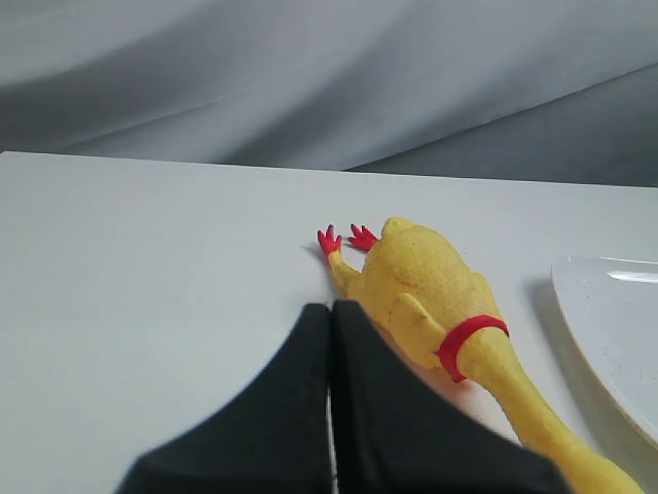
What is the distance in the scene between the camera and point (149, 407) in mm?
337

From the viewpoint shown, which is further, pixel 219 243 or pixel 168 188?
pixel 168 188

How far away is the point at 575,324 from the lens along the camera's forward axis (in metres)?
0.403

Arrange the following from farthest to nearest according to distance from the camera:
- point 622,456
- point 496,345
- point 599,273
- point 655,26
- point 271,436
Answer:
1. point 655,26
2. point 599,273
3. point 622,456
4. point 496,345
5. point 271,436

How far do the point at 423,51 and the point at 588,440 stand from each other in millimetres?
632

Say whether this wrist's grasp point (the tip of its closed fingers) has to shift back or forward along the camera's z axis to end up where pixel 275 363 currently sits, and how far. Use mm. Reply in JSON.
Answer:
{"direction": "back", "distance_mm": 33}

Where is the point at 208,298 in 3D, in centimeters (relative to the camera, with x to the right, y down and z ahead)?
(-10.3, 6.4, 43.7)

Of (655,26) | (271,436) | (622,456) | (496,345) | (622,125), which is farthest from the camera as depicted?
(622,125)

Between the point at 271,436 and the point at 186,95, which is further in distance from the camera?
the point at 186,95

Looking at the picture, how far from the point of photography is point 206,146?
93.8 cm

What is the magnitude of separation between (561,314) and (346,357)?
39.4 centimetres

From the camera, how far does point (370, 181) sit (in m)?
0.651

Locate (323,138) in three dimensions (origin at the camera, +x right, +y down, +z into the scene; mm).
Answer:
(-8, -153, 905)

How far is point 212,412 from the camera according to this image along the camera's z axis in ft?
1.099

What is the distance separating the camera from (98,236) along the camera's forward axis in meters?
0.519

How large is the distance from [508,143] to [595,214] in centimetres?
30.6

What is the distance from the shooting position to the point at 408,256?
33.6 cm

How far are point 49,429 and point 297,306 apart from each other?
194 millimetres

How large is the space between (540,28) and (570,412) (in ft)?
2.015

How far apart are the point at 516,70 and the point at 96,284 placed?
0.676m

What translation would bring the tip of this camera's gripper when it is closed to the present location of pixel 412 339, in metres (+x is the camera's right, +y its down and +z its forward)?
(0.051, 0.039, 0.195)

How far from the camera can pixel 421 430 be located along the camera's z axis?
65 mm

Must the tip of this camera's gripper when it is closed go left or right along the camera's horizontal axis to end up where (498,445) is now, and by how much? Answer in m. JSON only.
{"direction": "right", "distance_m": 0.019}

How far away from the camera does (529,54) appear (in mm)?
784

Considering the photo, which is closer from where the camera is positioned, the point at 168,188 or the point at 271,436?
the point at 271,436

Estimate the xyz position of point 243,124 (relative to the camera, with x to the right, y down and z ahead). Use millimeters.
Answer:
(-152, -180, 909)

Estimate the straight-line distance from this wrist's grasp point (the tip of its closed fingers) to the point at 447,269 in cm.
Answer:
21.8
